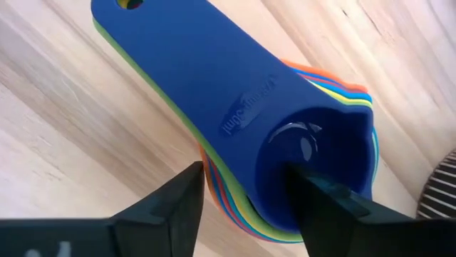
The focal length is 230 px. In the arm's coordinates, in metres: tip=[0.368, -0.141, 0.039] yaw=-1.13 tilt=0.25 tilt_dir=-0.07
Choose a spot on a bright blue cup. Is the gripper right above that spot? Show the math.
Bright blue cup: at (235, 100)
Going straight down, the gripper lands at: (234, 149)
Error right in the picture ≈ -0.012 m
Error up in the picture ≈ 0.033 m
Picture right, in the arm's axes = (cos(yaw), sin(yaw)) = (cos(-1.13), sin(-1.13)) = (0.427, -0.904)
Picture up, in the arm's axes = (-sin(yaw), cos(yaw)) = (0.904, 0.427)
Move = error right × picture right + error up × picture up = -0.012 × (0.427, -0.904) + 0.033 × (0.904, 0.427) = (0.025, 0.025) m
New position = tip + move = (0.368, -0.141) + (0.025, 0.025) = (0.393, -0.116) m
Distance to move = √(0.025² + 0.025²) = 0.035 m
Lined up (within 0.02 m)? 0.035 ≥ 0.02, so no
